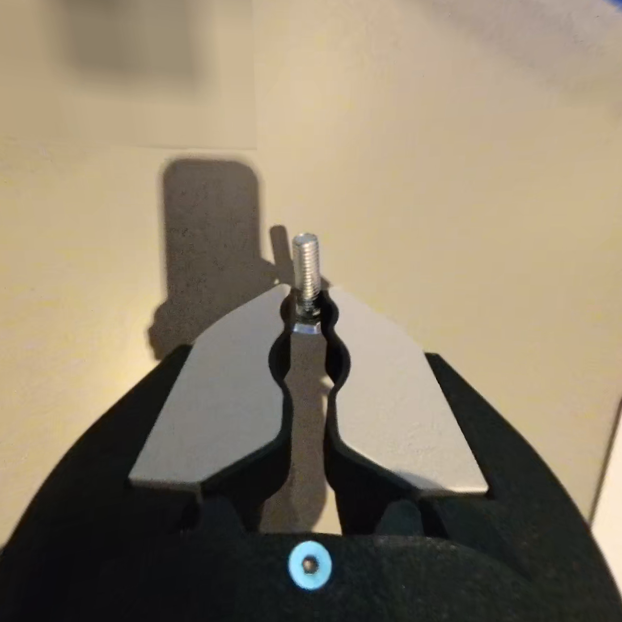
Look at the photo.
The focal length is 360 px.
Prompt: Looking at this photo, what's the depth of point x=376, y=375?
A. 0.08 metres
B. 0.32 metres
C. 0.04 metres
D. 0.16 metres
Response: A.

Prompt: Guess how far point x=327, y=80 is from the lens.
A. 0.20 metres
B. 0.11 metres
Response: A.

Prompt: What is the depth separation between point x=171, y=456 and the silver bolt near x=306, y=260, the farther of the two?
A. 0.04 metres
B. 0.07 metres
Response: B.

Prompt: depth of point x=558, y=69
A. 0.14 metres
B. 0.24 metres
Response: B.

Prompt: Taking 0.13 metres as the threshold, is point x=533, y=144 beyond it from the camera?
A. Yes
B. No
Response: A.

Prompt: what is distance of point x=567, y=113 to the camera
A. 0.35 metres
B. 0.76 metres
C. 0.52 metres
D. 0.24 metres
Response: D.

